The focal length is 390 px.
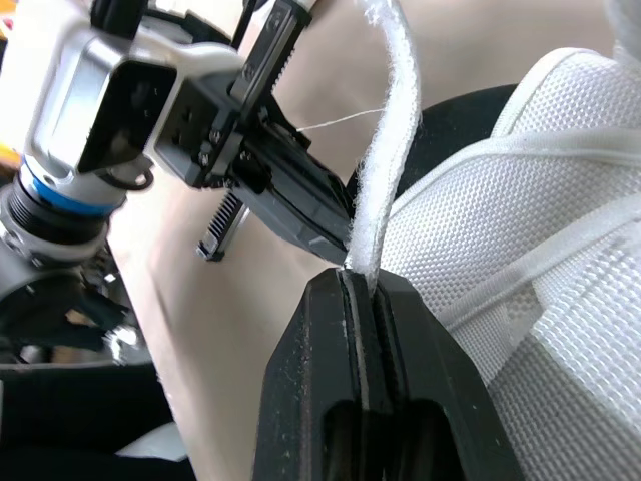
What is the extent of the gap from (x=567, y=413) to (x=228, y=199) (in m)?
0.21

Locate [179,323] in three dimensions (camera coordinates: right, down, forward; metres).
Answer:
(-0.105, 0.062, 0.291)

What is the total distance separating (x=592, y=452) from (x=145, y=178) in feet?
0.87

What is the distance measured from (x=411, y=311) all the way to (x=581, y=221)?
0.161ft

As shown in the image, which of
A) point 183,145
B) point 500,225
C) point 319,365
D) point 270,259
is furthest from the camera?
point 270,259

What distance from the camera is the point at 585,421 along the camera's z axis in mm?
69

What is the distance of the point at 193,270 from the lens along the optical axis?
298 mm

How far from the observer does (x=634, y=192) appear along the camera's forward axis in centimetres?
8.7

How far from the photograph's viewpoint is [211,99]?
15.6 cm

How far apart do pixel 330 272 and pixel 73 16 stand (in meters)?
0.11

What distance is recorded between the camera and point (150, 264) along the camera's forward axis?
0.36 meters

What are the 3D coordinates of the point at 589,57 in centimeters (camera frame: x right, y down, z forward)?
(8.1, -5.5, 11.5)

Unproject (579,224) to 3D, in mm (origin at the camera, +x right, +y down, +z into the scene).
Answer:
(59, -3, 87)

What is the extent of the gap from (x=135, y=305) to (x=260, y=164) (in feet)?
0.85

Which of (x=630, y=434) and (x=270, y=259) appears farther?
(x=270, y=259)

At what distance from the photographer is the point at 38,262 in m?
0.25

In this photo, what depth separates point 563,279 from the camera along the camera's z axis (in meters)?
0.08

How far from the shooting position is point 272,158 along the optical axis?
163 millimetres

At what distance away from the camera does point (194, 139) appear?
0.16 meters

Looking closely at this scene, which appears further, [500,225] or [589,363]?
[500,225]

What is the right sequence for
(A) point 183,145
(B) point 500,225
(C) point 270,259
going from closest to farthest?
(B) point 500,225, (A) point 183,145, (C) point 270,259

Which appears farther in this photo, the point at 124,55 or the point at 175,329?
the point at 175,329

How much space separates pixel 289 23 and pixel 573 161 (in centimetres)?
11.3
